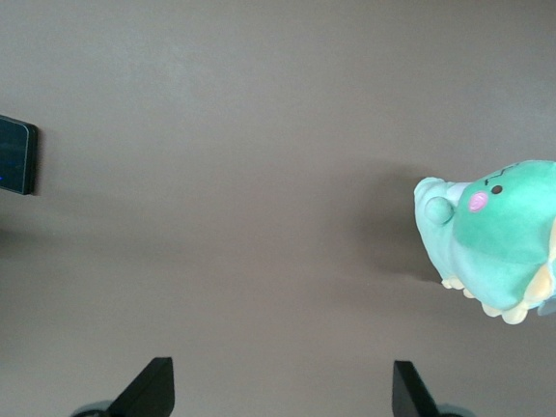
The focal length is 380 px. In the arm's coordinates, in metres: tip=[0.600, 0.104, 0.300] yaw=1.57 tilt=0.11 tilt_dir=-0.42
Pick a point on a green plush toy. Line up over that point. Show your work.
Green plush toy: pixel (509, 236)
Where the gripper would land: (311, 227)
Error right in the picture ≈ 0.156 m
Error up in the picture ≈ 0.029 m (measured in the arm's xy plane; from this camera angle, the point appears below the landing spot)
Picture right, in the arm's axes = (cos(yaw), sin(yaw)) = (cos(1.57), sin(1.57)) = (0.001, 1.000)
Picture up, in the arm's axes = (-sin(yaw), cos(yaw)) = (-1.000, 0.001)
Move = error right × picture right + error up × picture up = 0.156 × (0.001, 1.000) + 0.029 × (-1.000, 0.001) = (-0.029, 0.156) m
Goal = tip + move = (0.600, 0.104) + (-0.029, 0.156) = (0.571, 0.260) m
Length of the move = √((-0.029)² + 0.156²) = 0.159 m
Already lined up (within 0.02 m)? 0.159 ≥ 0.02, so no
